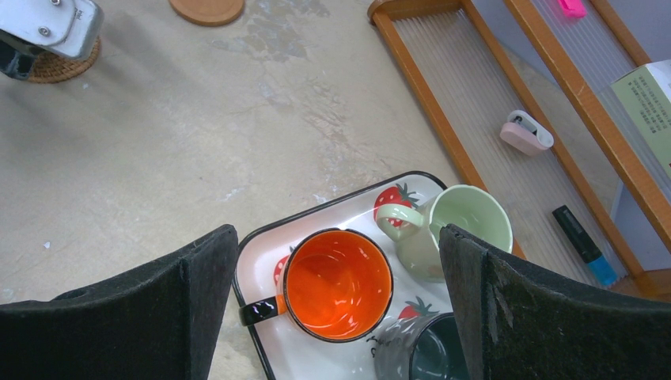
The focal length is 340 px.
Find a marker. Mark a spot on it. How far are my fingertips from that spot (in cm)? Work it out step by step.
Where the fingertips would meet: at (338, 230), depth ≈ 15.0 cm
Marker: at (581, 241), depth ≈ 42.1 cm
Forward = object depth − fingertip depth = 42.1 − 15.0 = 27.1 cm
Right of the fingertips ≈ 29.8 cm
Down from the fingertips ≈ 4.1 cm
Total distance = √(forward² + right² + down²) = √(27.1² + 29.8² + 4.1²) = 40.5 cm
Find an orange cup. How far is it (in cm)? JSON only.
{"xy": [336, 283], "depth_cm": 34.0}
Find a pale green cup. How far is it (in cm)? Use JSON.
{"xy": [464, 206], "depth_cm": 34.2}
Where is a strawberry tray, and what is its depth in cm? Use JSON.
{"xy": [297, 356], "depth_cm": 31.9}
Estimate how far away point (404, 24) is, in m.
0.504
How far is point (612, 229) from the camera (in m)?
0.462
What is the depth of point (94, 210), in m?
0.315
